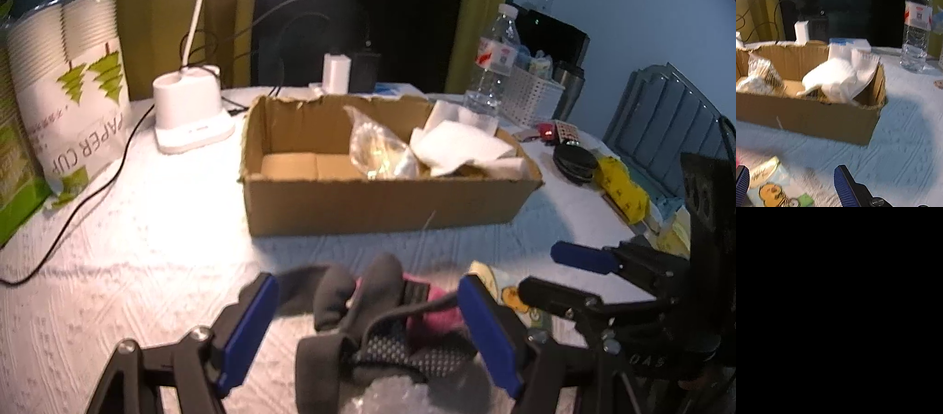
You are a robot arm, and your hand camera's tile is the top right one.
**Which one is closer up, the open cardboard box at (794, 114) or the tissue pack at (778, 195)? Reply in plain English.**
The nearer one is the tissue pack.

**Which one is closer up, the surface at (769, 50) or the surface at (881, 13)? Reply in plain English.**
The nearer one is the surface at (769, 50).

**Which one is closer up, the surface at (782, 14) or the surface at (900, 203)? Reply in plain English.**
The nearer one is the surface at (900, 203).

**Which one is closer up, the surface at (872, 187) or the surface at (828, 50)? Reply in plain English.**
The nearer one is the surface at (872, 187).

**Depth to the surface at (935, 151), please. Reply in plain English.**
The depth is 7.9 in.

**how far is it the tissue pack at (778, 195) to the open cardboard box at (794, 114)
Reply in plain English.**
3.5 in

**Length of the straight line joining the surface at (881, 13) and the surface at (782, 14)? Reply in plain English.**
Around 16.6 in.

